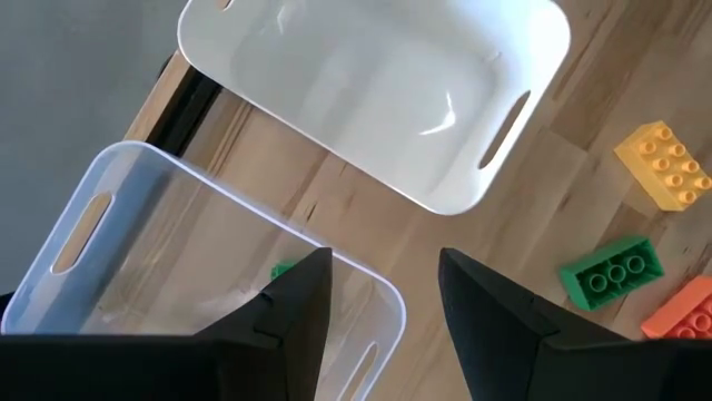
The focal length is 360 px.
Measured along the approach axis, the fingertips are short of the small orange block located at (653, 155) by 17.1 cm.
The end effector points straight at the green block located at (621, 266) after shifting 18.9 cm to the right and 8.2 cm down.
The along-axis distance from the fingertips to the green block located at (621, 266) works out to 14.3 cm.
